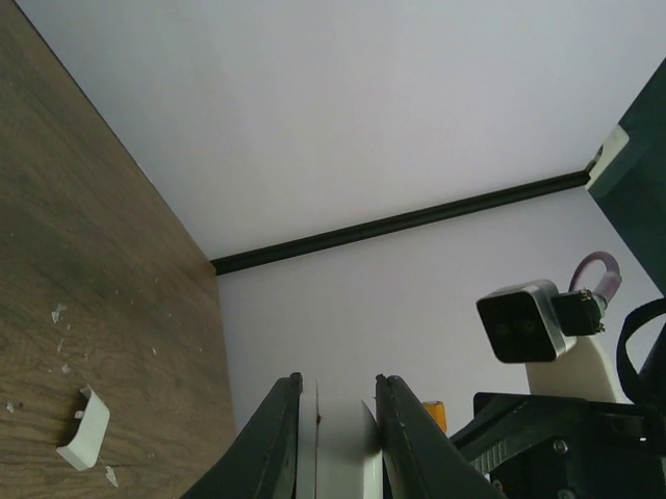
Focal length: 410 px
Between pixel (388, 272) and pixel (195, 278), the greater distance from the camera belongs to pixel (388, 272).
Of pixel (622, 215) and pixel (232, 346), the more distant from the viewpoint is pixel (622, 215).
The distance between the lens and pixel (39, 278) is 12.7 in.
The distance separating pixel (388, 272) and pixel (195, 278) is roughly 16.7 in.
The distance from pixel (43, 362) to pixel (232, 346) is 22.6 in.
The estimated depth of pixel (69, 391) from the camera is 12.7 in.
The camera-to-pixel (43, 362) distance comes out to 11.9 in.
